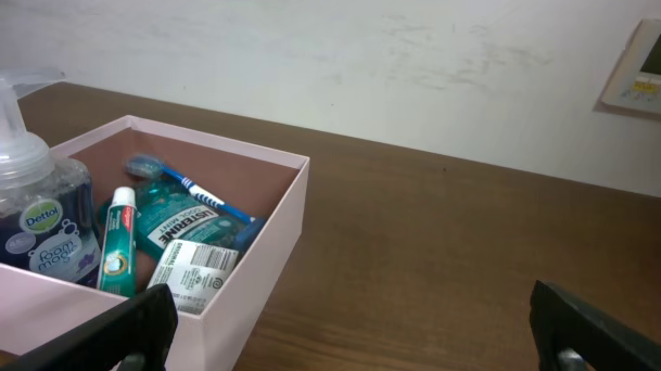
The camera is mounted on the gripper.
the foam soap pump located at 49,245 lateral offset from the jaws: Left: 20.0 cm
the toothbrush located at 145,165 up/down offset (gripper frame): Down: 6.8 cm
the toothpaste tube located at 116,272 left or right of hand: Left
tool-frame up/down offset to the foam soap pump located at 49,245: Down: 7.1 cm
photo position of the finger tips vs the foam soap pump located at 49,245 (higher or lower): Lower
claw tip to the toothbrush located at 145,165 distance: 33.1 cm
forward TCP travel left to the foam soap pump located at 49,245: 12.1 cm
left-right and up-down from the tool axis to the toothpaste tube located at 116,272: Left: 17.2 cm and down: 10.6 cm
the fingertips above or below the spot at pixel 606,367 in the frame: Above
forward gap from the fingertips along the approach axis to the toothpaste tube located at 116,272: 13.6 cm
